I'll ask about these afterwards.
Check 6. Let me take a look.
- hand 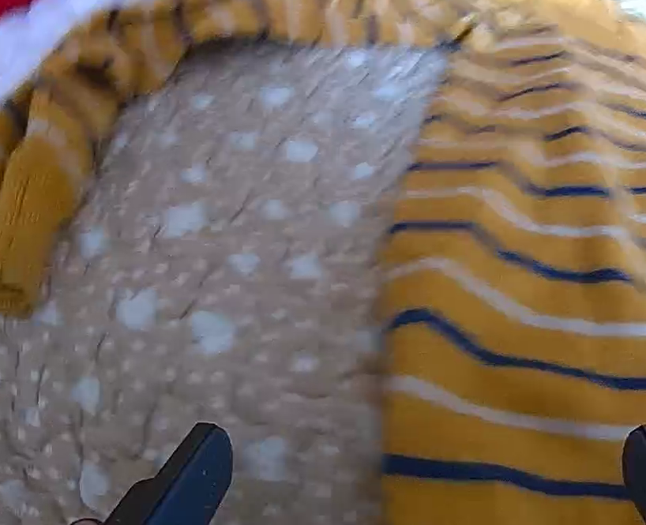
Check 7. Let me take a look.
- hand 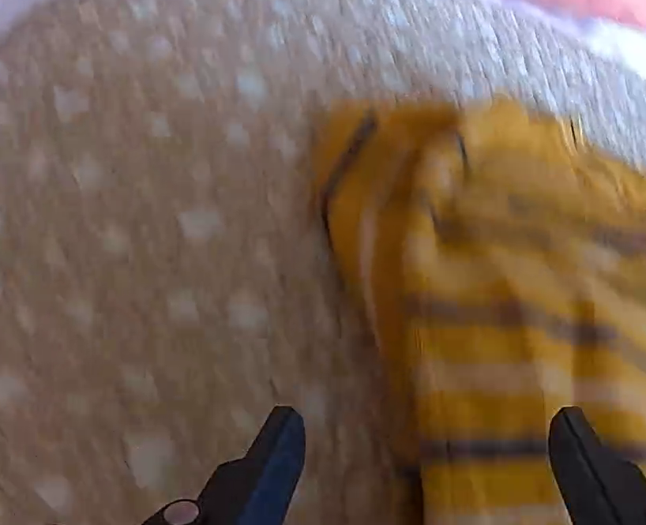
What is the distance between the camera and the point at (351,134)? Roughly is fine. 227mm from the camera.
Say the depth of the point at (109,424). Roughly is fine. Close to 139mm.
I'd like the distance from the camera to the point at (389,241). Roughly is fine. About 192mm.
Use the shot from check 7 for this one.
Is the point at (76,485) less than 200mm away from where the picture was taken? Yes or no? Yes
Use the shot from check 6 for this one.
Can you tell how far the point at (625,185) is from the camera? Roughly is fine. Maybe 206mm.
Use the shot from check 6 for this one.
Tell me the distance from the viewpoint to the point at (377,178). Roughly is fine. It's 208mm away.
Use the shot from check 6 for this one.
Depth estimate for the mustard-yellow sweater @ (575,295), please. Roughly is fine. I'd say 152mm.
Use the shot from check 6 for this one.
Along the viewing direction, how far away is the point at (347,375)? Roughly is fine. Estimated at 148mm.
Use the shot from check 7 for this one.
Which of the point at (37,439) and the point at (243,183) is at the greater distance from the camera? The point at (243,183).
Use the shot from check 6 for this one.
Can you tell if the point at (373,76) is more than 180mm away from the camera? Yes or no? Yes
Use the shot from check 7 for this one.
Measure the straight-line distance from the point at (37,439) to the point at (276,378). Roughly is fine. It comes to 86mm.
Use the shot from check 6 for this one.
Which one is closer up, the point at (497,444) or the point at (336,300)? The nearer one is the point at (497,444).
